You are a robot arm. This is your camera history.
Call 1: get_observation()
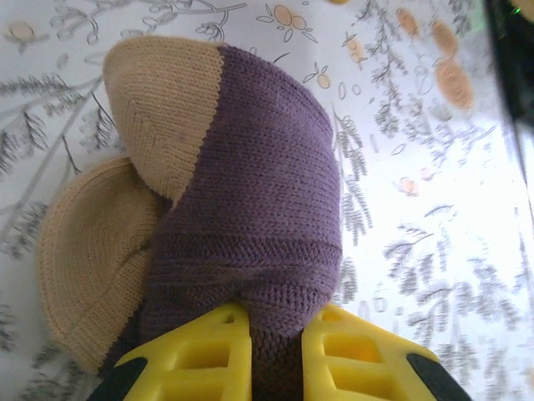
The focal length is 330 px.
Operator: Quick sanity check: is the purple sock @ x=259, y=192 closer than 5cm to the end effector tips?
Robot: yes
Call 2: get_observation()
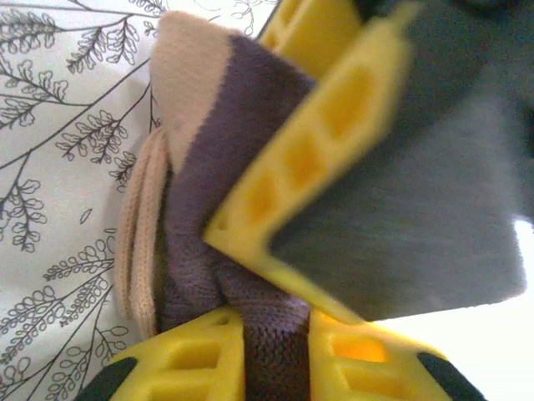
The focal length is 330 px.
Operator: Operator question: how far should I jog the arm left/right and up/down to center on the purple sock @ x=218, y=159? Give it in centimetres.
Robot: The move is 1cm to the left and 5cm up.
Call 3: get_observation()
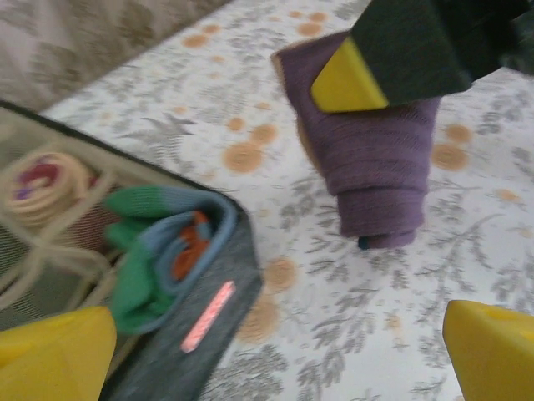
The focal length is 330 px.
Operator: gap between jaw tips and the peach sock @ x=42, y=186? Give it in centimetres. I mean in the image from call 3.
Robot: It measures 22cm.
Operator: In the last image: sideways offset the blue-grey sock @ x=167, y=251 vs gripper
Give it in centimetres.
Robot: For the blue-grey sock @ x=167, y=251: 6cm to the left.
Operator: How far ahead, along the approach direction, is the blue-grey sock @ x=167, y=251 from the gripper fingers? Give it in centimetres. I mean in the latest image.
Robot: Something like 9cm.
